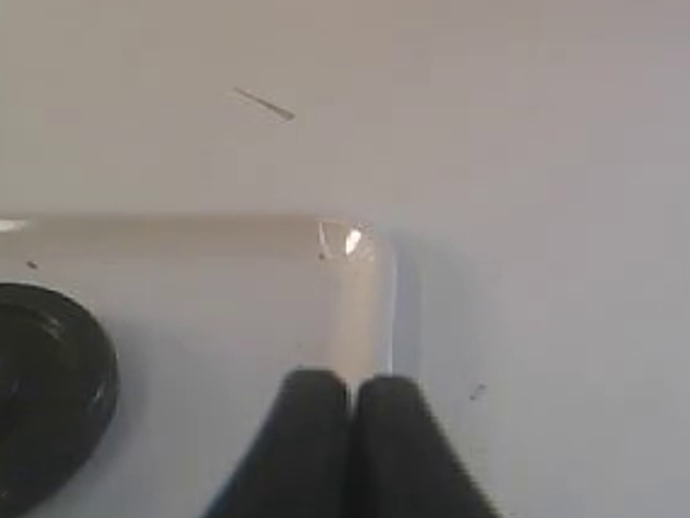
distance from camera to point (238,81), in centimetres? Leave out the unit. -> 50.8
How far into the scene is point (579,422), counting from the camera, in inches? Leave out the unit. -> 13.7
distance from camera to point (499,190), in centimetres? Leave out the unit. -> 43.5
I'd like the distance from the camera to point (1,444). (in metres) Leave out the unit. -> 0.345
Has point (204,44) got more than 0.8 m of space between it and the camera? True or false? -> False
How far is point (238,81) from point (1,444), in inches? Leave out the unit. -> 8.4
